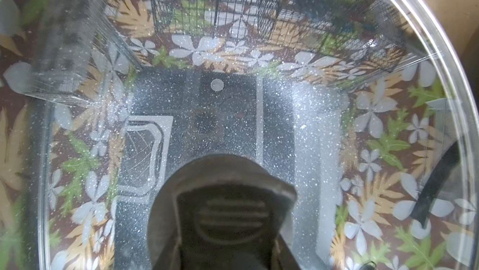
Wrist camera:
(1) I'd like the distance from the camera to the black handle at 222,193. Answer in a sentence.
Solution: It's 0.071 metres away.
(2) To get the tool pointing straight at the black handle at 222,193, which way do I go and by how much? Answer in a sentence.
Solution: Correction is 0.002 metres to the left and 0.035 metres up.
